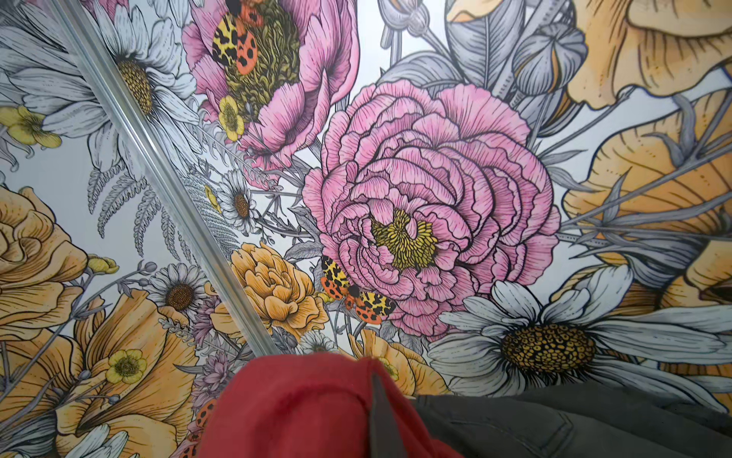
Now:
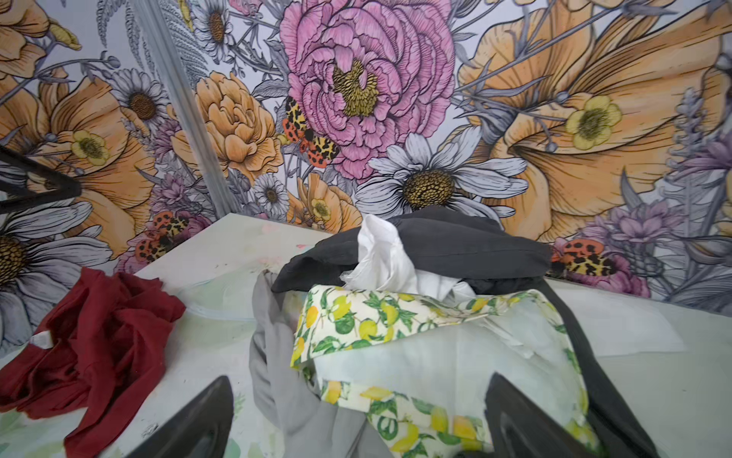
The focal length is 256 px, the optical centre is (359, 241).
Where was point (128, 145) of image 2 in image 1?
[166, 345]
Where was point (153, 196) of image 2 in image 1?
[195, 389]
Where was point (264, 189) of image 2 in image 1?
[312, 346]
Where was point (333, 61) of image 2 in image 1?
[369, 215]
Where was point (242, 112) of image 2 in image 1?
[277, 275]
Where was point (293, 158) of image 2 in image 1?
[339, 315]
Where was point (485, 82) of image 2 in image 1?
[619, 207]
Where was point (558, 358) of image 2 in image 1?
out of view
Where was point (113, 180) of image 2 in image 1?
[151, 391]
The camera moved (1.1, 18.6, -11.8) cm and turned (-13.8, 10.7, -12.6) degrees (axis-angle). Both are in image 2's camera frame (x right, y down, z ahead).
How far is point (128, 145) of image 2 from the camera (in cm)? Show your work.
In image 1: (166, 345)
Lens distortion: small, but non-square pixels can throw off triangulation
Depth by eye ≈ 59.0 cm
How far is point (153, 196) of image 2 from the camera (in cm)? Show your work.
In image 1: (195, 389)
Lens distortion: small, but non-square pixels can throw off triangulation
Depth by eye ≈ 65.4 cm
